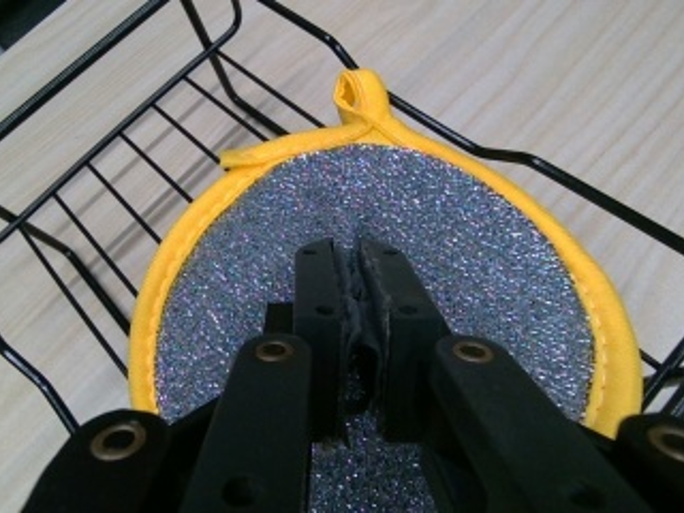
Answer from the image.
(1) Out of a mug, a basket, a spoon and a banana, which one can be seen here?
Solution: Basket
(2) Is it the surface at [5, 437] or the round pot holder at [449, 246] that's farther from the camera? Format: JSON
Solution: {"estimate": "surface at [5, 437]"}
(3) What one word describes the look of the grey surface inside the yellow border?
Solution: Glittery
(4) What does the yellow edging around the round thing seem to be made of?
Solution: It seems to be made of stitched fabric.
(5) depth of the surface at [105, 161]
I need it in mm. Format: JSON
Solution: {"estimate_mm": 219}
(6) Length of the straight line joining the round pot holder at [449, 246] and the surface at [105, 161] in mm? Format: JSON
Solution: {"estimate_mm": 179}
